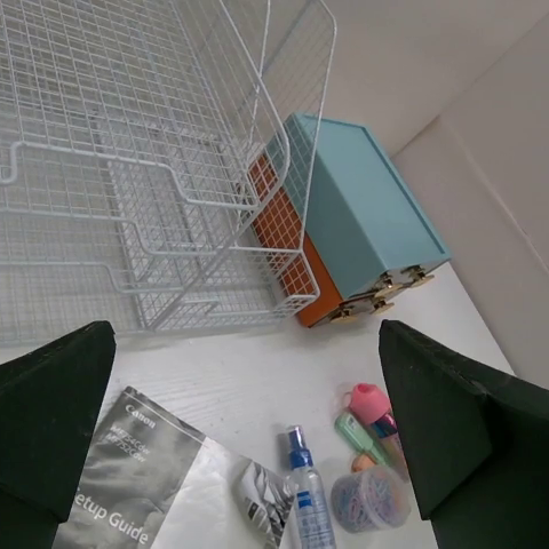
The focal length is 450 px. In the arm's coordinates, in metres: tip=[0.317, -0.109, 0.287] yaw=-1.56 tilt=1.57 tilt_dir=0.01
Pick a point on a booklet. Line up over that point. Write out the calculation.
Booklet: pixel (161, 486)
Going straight down, the gripper lands at: (56, 503)
Gap right in the image ≈ 0.081 m
Gap up in the image ≈ 0.023 m
Image right, in the arm's axes = (cos(yaw), sin(yaw)) = (cos(-1.56), sin(-1.56)) = (0.011, -1.000)
Image up, in the arm's axes = (-sin(yaw), cos(yaw)) = (1.000, 0.011)
Move = gap right * image right + gap up * image up = 0.081 * (0.011, -1.000) + 0.023 * (1.000, 0.011) = (0.024, -0.081) m
Goal = tip + move = (0.317, -0.109) + (0.024, -0.081) = (0.341, -0.190) m
Distance to move = sqrt(0.024^2 + (-0.081)^2) = 0.084 m
Already lined up (within 0.02 m)? 0.084 >= 0.02, so no
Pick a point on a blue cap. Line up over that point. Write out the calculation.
Blue cap: pixel (299, 454)
Going straight down, the gripper lands at: (56, 503)
Gap right in the image ≈ 0.215 m
Gap up in the image ≈ 0.068 m
Image right, in the arm's axes = (cos(yaw), sin(yaw)) = (cos(-1.56), sin(-1.56)) = (0.011, -1.000)
Image up, in the arm's axes = (-sin(yaw), cos(yaw)) = (1.000, 0.011)
Move = gap right * image right + gap up * image up = 0.215 * (0.011, -1.000) + 0.068 * (1.000, 0.011) = (0.070, -0.214) m
Goal = tip + move = (0.317, -0.109) + (0.070, -0.214) = (0.387, -0.323) m
Distance to move = sqrt(0.070^2 + (-0.214)^2) = 0.225 m
Already lined up (within 0.02 m)? 0.225 >= 0.02, so no
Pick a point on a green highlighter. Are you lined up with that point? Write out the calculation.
Green highlighter: pixel (347, 423)
Going straight down, the gripper lands at: (56, 503)
Gap right in the image ≈ 0.291 m
Gap up in the image ≈ 0.118 m
Image right, in the arm's axes = (cos(yaw), sin(yaw)) = (cos(-1.56), sin(-1.56)) = (0.011, -1.000)
Image up, in the arm's axes = (-sin(yaw), cos(yaw)) = (1.000, 0.011)
Move = gap right * image right + gap up * image up = 0.291 * (0.011, -1.000) + 0.118 * (1.000, 0.011) = (0.121, -0.290) m
Goal = tip + move = (0.317, -0.109) + (0.121, -0.290) = (0.438, -0.399) m
Distance to move = sqrt(0.121^2 + (-0.290)^2) = 0.314 m
Lined up (within 0.02 m)? 0.314 >= 0.02, so no
